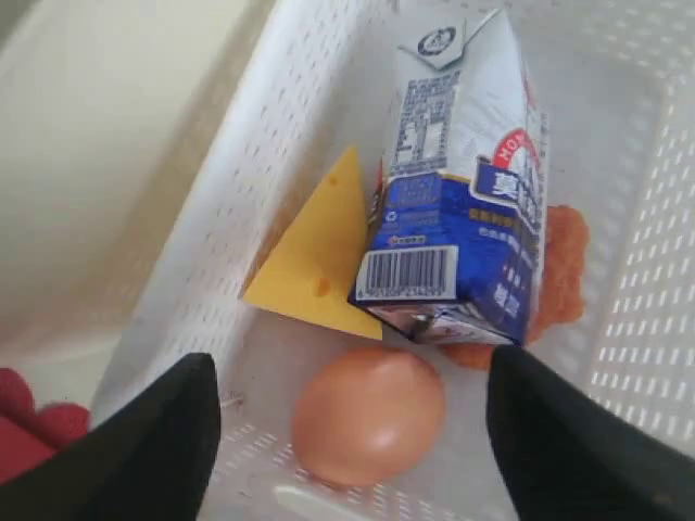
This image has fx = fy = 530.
<question>Would light from a torch held at the orange toy at (559, 272) have to travel right or left across the picture to reach the cheese wedge at (320, 254)?</question>
<answer>left</answer>
<question>If a bug swapped left and right in a detector, which object would it wrongly call the left one, the orange toy at (559, 272) or the cheese wedge at (320, 254)?</question>
<answer>the orange toy</answer>
